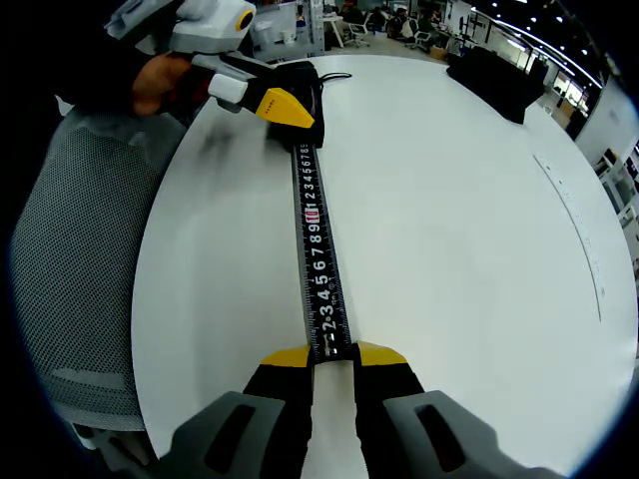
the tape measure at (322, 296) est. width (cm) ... 2.3
